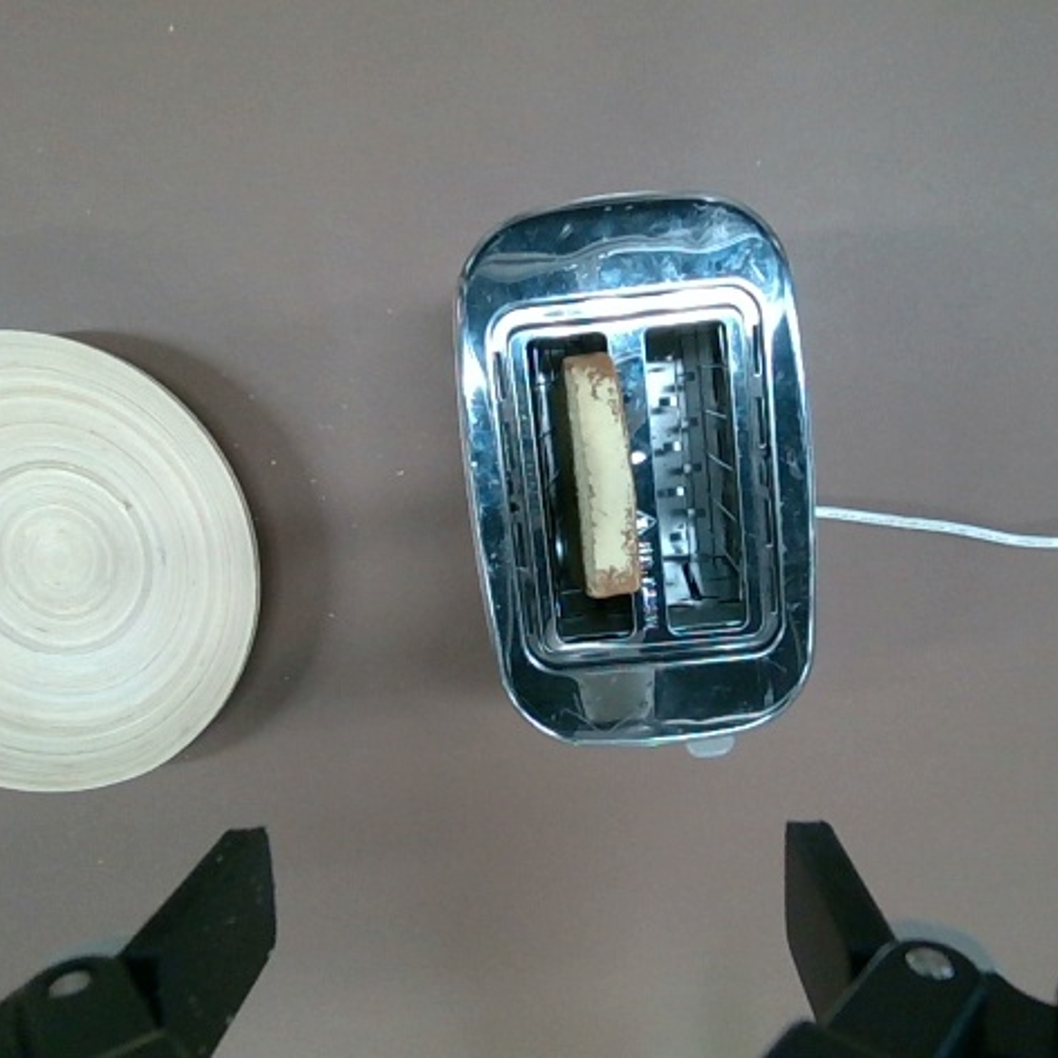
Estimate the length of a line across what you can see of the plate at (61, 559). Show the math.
True size ≈ 29.8 cm
Opposite edges: (62, 339), (62, 790)
Apparent size = 790 - 339 = 451 px
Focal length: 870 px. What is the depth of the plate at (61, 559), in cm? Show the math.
Distance = focal length · true size / apparent size = 870 · 29.8 / 451 = 57.5 cm
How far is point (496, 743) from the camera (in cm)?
60.6
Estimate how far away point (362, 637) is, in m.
0.596
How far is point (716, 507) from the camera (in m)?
0.432
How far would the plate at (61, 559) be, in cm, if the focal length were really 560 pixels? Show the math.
Distance = focal length · true size / apparent size = 560 · 29.8 / 451 = 37.0 cm
